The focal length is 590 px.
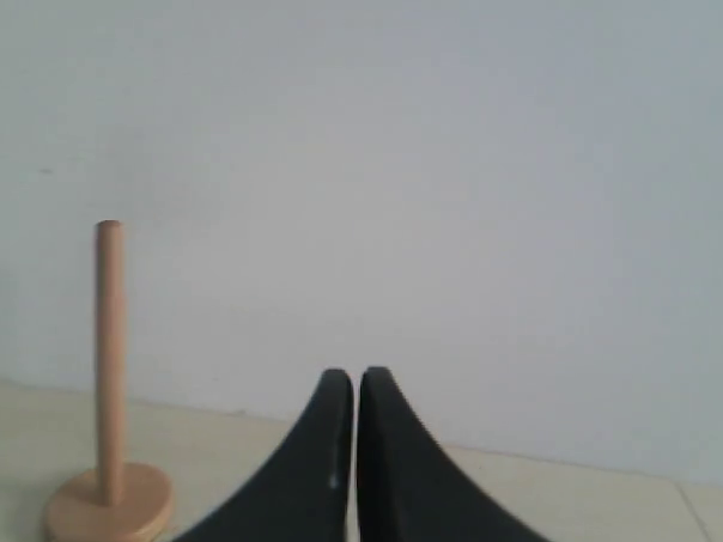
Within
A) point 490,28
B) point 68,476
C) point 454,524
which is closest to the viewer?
point 454,524

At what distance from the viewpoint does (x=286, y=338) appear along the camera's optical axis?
2.601ft

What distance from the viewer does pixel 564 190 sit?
670 millimetres

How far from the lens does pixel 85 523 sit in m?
0.609

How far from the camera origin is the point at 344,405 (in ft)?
0.327

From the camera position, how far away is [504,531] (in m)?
0.066

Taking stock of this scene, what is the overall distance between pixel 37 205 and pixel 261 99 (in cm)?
35.1

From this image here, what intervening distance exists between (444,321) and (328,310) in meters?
0.150

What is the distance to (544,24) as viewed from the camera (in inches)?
24.28

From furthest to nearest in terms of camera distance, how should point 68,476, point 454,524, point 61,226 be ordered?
point 61,226 → point 68,476 → point 454,524

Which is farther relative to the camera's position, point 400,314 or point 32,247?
point 32,247

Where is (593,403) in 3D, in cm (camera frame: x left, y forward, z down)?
(-29.3, 75.7, 16.8)

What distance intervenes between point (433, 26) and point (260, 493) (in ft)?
2.100

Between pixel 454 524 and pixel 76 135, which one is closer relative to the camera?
pixel 454 524

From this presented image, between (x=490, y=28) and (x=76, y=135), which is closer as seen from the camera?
(x=490, y=28)

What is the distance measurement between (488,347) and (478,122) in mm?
281

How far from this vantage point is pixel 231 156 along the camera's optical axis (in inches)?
28.50

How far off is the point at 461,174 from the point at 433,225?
0.070 metres

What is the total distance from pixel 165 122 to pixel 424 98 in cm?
31.8

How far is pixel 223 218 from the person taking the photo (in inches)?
29.70

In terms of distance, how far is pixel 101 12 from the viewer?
2.280ft

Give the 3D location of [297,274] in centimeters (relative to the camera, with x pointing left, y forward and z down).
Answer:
(8.3, 76.1, 0.5)

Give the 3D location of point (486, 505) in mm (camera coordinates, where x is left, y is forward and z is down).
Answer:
(-15, 73, 28)
